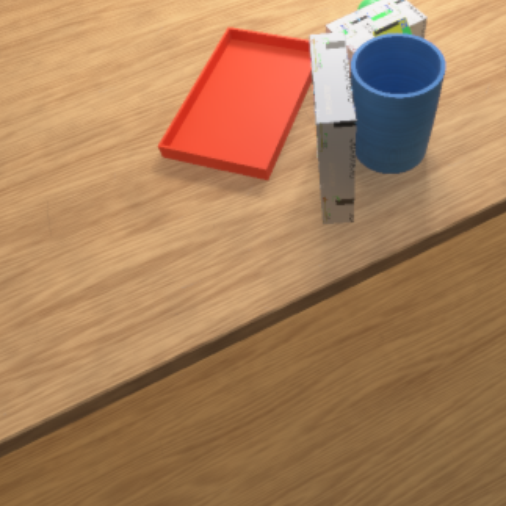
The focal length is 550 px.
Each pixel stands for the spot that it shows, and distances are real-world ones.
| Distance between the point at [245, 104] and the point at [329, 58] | 19.2cm |
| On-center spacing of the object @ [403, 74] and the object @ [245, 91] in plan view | 17.1cm |
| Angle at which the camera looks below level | 59 degrees |
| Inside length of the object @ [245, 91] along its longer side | 19.1cm |
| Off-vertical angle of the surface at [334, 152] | 0 degrees |
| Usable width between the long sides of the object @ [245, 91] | 11.6cm |
